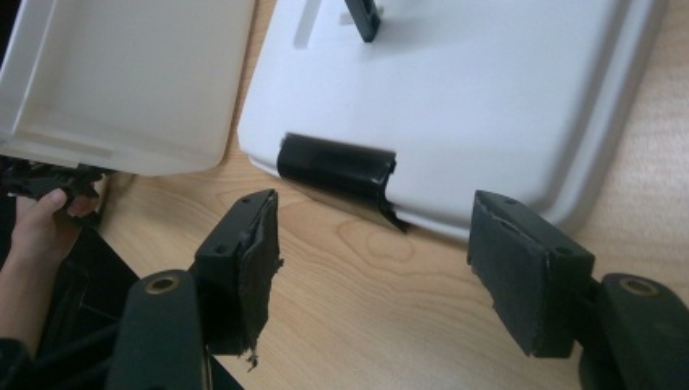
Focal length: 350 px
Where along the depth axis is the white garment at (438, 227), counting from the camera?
Not in view
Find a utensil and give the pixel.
Not in this picture
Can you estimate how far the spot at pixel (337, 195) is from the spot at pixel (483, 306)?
Around 0.070 meters
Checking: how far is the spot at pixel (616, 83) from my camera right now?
Around 0.098 meters
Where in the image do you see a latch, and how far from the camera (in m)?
(338, 166), 0.145 meters
